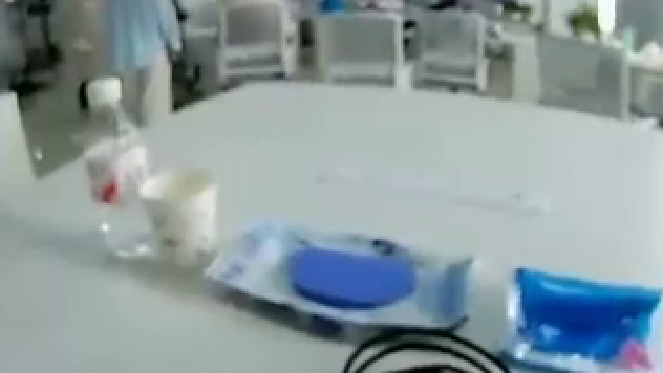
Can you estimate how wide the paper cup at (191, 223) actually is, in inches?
2.3 in wide.

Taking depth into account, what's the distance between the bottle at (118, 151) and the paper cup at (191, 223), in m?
About 0.098 m, straight-line.

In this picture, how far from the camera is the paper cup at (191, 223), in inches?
It's roughly 14.8 in from the lens.

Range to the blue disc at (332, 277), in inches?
14.3 in from the camera.

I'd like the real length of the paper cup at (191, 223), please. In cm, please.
8.9 cm end to end.

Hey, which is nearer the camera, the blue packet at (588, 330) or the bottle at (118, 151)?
The blue packet is nearer the lens.

